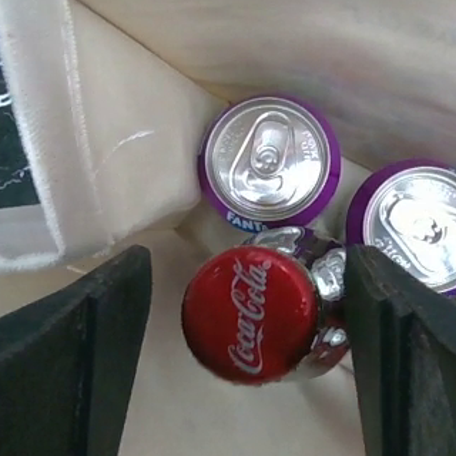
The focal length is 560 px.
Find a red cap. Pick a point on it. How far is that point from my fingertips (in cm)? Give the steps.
Where the fingertips would meet: pixel (248, 255), depth ≈ 14.9 cm
Red cap: pixel (251, 307), depth ≈ 11.0 cm
Forward = object depth - fingertip depth = 11.0 - 14.9 = -3.9 cm
Right of the fingertips ≈ 0.3 cm
Down from the fingertips ≈ 0.6 cm
Total distance = √(forward² + right² + down²) = √((-3.9)² + 0.3² + 0.6²) = 4.0 cm
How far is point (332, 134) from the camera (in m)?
0.248
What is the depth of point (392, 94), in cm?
23.7
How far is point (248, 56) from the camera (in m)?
0.228
